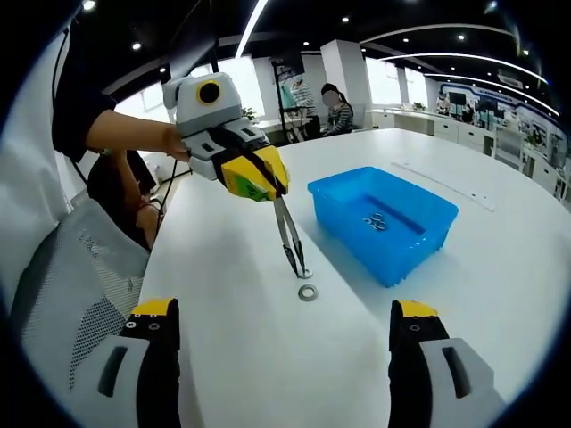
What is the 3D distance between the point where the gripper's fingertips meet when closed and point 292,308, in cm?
3.8

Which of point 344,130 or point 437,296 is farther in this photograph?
point 344,130

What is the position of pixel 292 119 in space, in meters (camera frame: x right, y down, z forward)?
(0.071, -1.176, 2.051)

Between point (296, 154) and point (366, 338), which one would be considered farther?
point (296, 154)

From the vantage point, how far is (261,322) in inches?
5.85

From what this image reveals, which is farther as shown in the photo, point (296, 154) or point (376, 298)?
point (296, 154)

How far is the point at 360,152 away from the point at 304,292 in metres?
0.495

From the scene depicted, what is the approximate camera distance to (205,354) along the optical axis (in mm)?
122

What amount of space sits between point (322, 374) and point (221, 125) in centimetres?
25.5

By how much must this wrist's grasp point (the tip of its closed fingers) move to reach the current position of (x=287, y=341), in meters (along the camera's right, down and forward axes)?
(-0.003, 0.039, 0.004)

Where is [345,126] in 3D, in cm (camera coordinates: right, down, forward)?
(68.7, -106.0, 192.1)

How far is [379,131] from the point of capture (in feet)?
2.712

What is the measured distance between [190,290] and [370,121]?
12.231ft

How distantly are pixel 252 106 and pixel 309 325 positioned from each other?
447.9 centimetres

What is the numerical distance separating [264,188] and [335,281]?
114 millimetres

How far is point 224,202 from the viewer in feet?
1.238

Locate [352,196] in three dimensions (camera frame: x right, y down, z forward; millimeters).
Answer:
(105, -33, 283)

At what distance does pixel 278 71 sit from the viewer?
1535 millimetres

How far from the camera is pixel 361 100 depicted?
3411 millimetres

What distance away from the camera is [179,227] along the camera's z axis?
0.322m

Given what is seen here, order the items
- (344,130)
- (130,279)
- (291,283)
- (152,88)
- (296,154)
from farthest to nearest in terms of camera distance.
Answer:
(152,88), (344,130), (296,154), (130,279), (291,283)

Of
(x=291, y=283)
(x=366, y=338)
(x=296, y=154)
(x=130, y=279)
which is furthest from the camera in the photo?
(x=296, y=154)

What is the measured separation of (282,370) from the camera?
108 millimetres

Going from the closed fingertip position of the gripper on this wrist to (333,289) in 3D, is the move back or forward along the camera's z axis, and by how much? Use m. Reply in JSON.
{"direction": "forward", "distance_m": 0.041}

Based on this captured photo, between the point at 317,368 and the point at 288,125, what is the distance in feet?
7.491

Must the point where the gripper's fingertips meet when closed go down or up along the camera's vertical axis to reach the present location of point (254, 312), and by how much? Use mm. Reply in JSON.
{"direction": "down", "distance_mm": 27}

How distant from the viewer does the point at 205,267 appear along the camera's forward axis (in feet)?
0.723
